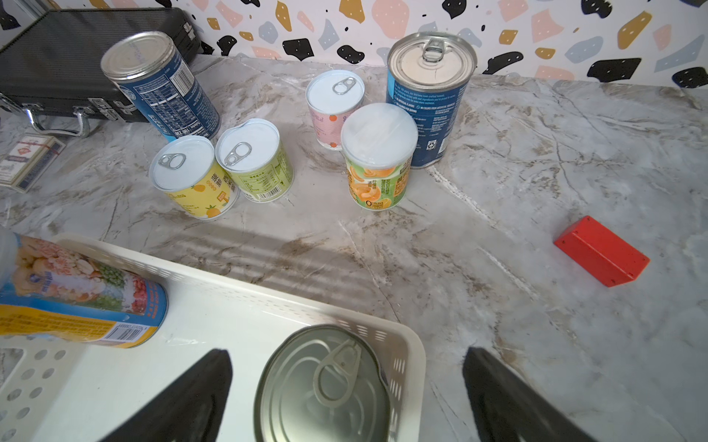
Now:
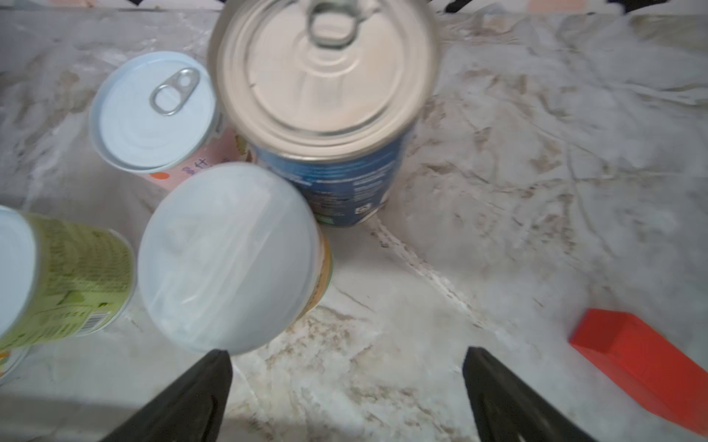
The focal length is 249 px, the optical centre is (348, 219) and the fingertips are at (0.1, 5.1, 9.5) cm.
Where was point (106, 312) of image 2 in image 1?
[280, 189]
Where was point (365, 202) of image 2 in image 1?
[434, 136]
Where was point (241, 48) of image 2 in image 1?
[397, 58]
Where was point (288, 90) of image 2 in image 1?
[414, 70]
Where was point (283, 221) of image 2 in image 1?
[404, 121]
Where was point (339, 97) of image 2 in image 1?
[434, 74]
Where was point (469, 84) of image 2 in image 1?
[495, 108]
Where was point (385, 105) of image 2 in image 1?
[452, 77]
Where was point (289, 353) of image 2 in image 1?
[376, 226]
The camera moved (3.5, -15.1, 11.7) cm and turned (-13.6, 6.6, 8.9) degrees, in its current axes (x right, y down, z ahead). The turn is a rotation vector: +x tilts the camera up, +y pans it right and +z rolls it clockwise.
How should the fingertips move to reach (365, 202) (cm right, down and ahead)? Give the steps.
Same point in image 1: (434, 136)
Lens distortion: small, but non-square pixels can throw off triangulation
Depth by eye: about 13.5 cm
Right of the camera = (x - centre x) * depth / focal length = (365 - 348) * 13.5 / 249 = 0.9 cm
Down from the camera = (y - centre y) * depth / focal length = (202 - 219) * 13.5 / 249 = -0.9 cm
Offset = (right, down, depth) - fingertips = (0.9, -0.9, 13.5) - (0.1, 5.1, 9.5) = (0.8, -6.0, 4.0) cm
Between the fingers? no
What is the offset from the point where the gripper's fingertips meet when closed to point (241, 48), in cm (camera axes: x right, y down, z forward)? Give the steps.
Same point in image 1: (397, 58)
Lens distortion: small
With the camera's turn undone = (397, 58) rotated by (13.6, -6.6, -8.9) degrees = (339, -45)
Shift in x = 339 - 241 = 98 px
Pixels from centre = 339 - 348 = -9 px
Depth = (focal length * move right - pixels from centre * move ahead) / shift = (249 * 3.5 - (-9) * 11.7) / 98 = (871.5 - (-105.3)) / 98 = 976.8 / 98 = 10.0 cm
Right of the camera: about -4.3 cm
Down from the camera: about -6.4 cm
Offset = (right, down, depth) - fingertips = (-4.3, -6.4, 10.0) - (0.1, 5.1, 9.5) = (-4.4, -11.5, 0.5) cm
Between the fingers? no
